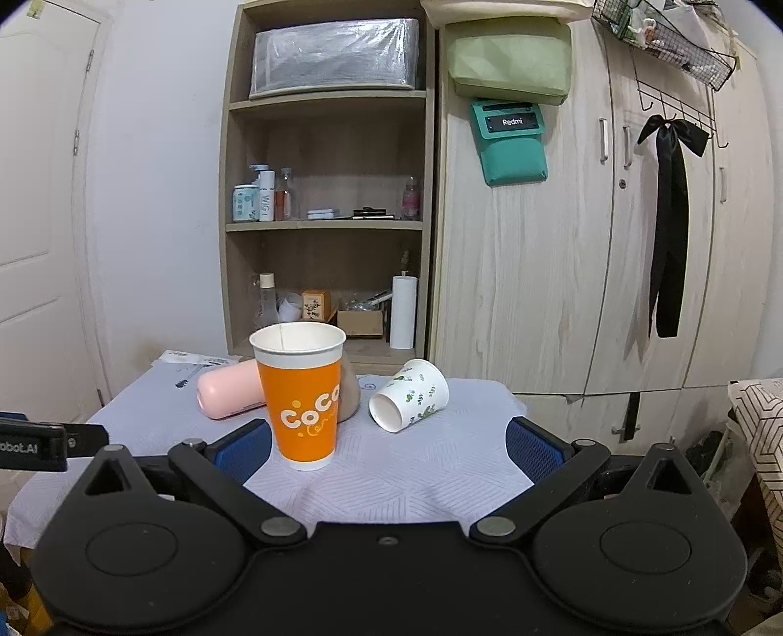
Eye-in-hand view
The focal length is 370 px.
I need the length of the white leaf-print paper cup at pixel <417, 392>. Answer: ~0.099 m
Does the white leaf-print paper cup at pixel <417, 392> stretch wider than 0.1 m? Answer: no
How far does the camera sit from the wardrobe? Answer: ~0.705 m
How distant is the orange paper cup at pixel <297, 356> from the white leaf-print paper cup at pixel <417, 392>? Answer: ~0.172 m
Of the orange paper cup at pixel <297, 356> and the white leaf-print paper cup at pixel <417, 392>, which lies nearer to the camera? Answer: the orange paper cup
